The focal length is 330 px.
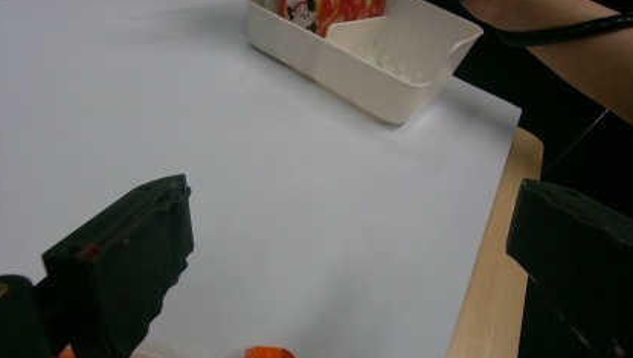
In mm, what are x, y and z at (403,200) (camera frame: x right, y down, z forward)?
(69, 17, 263)

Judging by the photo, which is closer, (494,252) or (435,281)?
(435,281)

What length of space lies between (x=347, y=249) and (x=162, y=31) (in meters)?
0.318

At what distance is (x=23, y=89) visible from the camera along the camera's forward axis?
0.798 feet

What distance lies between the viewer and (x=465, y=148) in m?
0.348

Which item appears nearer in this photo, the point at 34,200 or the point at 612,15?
the point at 34,200

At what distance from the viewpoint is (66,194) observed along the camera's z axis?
0.624ft

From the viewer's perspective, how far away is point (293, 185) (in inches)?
9.56

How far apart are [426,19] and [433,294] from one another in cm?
31.5

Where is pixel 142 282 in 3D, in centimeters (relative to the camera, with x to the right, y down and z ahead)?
(-3.6, 2.1, 6.7)

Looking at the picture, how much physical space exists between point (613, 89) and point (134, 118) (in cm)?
42.2

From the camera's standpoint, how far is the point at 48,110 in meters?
0.234

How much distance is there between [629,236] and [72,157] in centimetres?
26.2

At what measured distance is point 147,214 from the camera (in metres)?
0.069

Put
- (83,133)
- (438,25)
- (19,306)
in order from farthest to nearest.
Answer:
(438,25)
(83,133)
(19,306)

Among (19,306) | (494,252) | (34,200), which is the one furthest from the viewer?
(494,252)

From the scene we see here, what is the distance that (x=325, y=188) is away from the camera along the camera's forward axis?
250mm

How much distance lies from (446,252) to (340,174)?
0.317ft

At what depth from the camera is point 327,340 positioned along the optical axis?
0.555ft

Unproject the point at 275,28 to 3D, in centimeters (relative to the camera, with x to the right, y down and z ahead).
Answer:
(-4.3, -15.9, 34.5)

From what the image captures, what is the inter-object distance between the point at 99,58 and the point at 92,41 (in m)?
0.032

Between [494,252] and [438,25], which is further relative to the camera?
[438,25]

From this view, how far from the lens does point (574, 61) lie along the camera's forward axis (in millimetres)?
314
